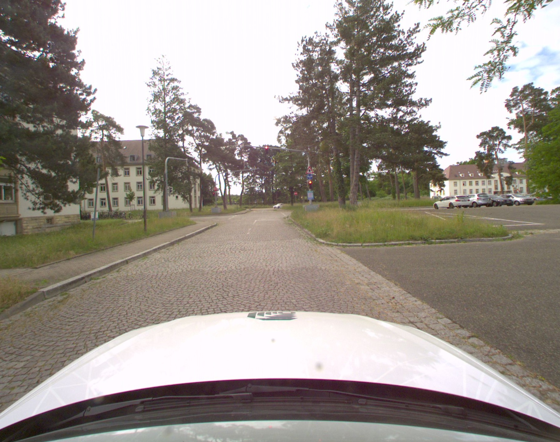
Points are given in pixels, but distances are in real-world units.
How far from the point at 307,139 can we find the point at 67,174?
72.0 feet

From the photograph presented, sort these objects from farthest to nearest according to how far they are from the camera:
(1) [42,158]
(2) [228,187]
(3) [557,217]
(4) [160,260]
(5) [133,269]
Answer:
1. (2) [228,187]
2. (3) [557,217]
3. (1) [42,158]
4. (4) [160,260]
5. (5) [133,269]

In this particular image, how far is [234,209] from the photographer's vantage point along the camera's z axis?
54.4 m

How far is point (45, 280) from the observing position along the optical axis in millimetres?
5898

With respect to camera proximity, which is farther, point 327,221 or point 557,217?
point 557,217

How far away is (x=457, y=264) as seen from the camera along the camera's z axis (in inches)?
261

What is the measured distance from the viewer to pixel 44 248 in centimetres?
865

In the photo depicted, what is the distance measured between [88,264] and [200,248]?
3.60m

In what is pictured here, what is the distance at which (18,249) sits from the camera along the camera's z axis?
800 cm

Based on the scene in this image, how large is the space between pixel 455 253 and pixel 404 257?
143 cm

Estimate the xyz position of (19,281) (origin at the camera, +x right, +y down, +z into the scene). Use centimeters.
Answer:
(-463, 106, 511)

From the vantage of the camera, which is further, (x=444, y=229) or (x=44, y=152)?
(x=44, y=152)

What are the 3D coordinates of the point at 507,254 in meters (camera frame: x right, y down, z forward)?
(5.45, 0.77, 7.40)

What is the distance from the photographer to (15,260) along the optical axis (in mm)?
7574

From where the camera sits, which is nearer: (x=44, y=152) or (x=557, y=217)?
(x=44, y=152)

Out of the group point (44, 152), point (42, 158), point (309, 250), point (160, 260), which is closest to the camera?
point (160, 260)

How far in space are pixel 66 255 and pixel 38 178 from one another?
12.4 metres

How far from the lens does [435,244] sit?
9.63 m

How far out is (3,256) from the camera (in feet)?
25.4

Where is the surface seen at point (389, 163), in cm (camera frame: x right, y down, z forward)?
(1076, -565, 2932)

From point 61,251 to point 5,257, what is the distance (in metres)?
1.40

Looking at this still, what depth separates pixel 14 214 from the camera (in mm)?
21232

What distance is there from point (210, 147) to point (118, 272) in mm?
40887
